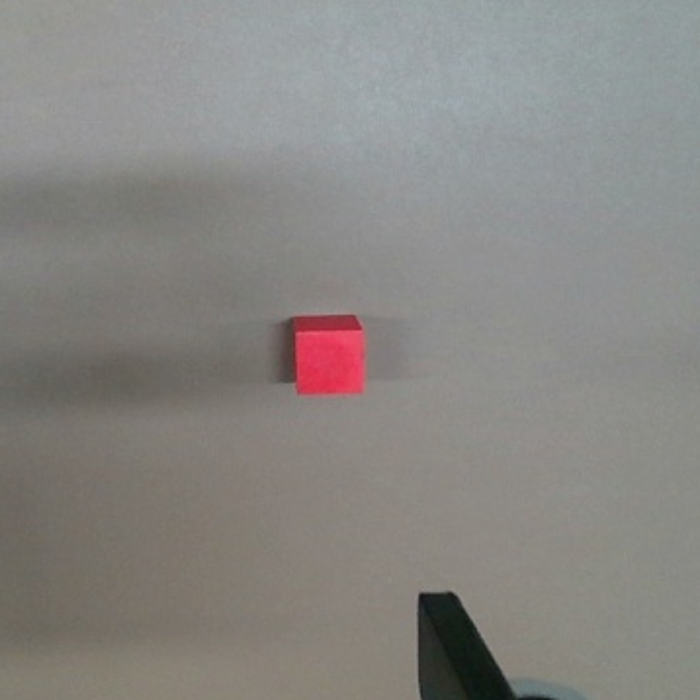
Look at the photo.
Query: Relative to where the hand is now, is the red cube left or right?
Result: Right
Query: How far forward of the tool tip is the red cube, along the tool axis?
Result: 0.235 metres
